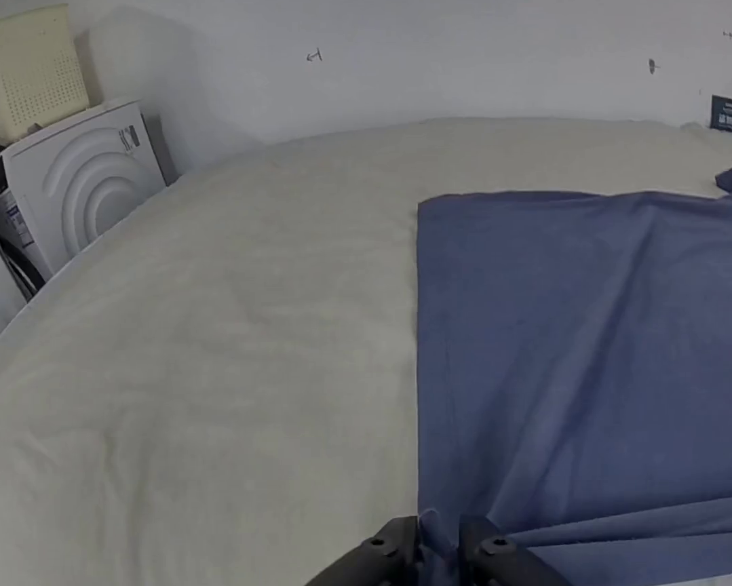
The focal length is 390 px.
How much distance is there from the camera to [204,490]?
0.197 m

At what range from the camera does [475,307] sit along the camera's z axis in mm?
263

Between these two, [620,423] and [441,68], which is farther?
[441,68]

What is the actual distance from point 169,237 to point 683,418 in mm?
680

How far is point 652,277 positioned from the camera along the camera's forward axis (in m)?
0.254

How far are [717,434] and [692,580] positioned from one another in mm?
89

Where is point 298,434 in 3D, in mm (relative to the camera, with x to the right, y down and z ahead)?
(-42, 82, 217)

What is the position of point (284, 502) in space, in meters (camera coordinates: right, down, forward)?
(-0.046, 0.108, 0.181)

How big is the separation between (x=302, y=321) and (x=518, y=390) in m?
0.179

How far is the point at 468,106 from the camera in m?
1.036

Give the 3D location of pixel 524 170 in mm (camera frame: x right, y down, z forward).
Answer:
(217, -181, 506)

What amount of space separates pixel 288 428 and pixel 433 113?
107.7 cm

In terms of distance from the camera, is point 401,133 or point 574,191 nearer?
point 574,191

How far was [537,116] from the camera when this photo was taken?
994 mm

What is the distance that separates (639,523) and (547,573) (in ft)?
0.306

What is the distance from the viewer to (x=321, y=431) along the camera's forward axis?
0.703ft

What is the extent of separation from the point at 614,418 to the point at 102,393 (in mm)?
397

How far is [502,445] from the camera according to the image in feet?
0.557

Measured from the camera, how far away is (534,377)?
7.85 inches

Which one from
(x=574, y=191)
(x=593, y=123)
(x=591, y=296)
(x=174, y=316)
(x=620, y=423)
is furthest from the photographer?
(x=593, y=123)

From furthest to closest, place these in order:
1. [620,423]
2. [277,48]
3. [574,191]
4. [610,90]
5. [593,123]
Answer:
[277,48] → [610,90] → [593,123] → [574,191] → [620,423]

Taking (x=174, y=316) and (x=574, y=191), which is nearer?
(x=174, y=316)

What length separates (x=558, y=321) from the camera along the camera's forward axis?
0.231 metres
